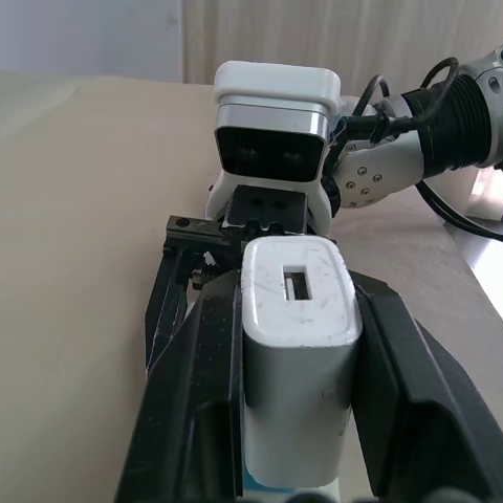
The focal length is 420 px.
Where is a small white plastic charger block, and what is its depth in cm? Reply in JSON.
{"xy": [271, 81], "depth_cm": 15.1}
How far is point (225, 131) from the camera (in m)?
0.16
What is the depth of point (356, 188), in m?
0.27
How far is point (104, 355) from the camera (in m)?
0.20
